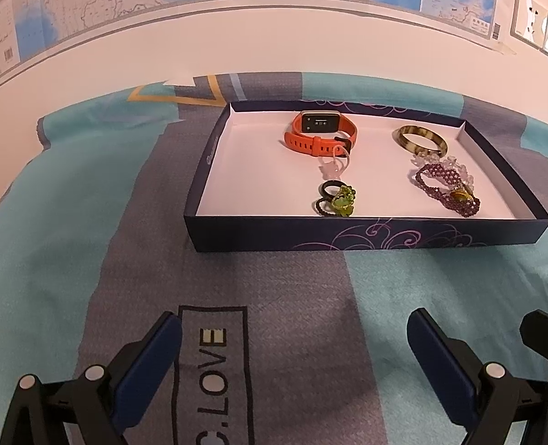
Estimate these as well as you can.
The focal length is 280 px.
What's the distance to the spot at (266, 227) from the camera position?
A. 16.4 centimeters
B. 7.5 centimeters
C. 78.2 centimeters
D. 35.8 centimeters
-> A. 16.4 centimeters
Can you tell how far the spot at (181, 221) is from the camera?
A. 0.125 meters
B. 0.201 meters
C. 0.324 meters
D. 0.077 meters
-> B. 0.201 meters
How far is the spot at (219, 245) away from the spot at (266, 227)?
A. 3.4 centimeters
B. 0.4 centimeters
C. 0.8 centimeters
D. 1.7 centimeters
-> A. 3.4 centimeters
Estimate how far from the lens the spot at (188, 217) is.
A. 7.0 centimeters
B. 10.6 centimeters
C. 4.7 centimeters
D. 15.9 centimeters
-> D. 15.9 centimeters
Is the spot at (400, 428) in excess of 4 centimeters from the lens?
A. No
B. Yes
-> B. Yes
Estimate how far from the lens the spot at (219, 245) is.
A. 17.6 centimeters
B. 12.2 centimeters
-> A. 17.6 centimeters
